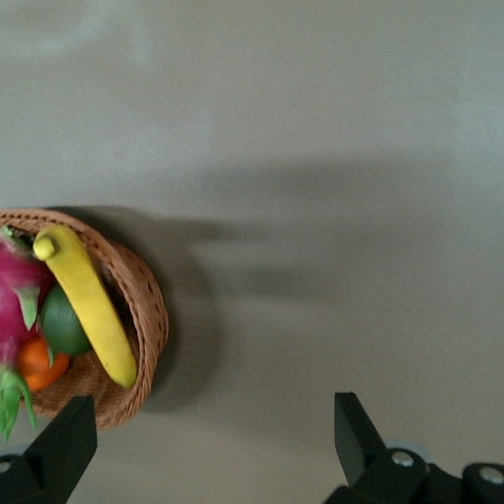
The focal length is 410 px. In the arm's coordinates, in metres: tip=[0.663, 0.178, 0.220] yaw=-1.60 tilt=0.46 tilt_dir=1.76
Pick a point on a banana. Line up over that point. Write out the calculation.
Banana: pixel (58, 246)
Spot straight below the gripper: (336, 272)
Offset right in the picture ~ -0.264 m
Offset up in the picture ~ 0.016 m
Picture right, in the arm's axes = (cos(yaw), sin(yaw)) = (cos(-1.60), sin(-1.60)) = (-0.029, -1.000)
Picture up, in the arm's axes = (-sin(yaw), cos(yaw)) = (1.000, -0.029)
Move = offset right * picture right + offset up * picture up = -0.264 * (-0.029, -1.000) + 0.016 * (1.000, -0.029) = (0.024, 0.264) m
New position = tip + move = (0.663, 0.178) + (0.024, 0.264) = (0.687, 0.442) m
Length of the move = sqrt(0.024**2 + 0.264**2) = 0.265 m
Already lined up (within 0.02 m)? 0.265 >= 0.02, so no
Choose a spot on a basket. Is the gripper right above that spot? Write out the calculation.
Basket: pixel (130, 282)
Spot straight below the gripper: (336, 272)
Offset right in the picture ~ -0.172 m
Offset up in the picture ~ -0.011 m
Picture right, in the arm's axes = (cos(yaw), sin(yaw)) = (cos(-1.60), sin(-1.60)) = (-0.029, -1.000)
Picture up, in the arm's axes = (-sin(yaw), cos(yaw)) = (1.000, -0.029)
Move = offset right * picture right + offset up * picture up = -0.172 * (-0.029, -1.000) + (-0.011) * (1.000, -0.029) = (-0.006, 0.172) m
New position = tip + move = (0.663, 0.178) + (-0.006, 0.172) = (0.657, 0.350) m
Length of the move = sqrt((-0.006)**2 + 0.172**2) = 0.172 m
Lined up (within 0.02 m)? 0.172 >= 0.02, so no
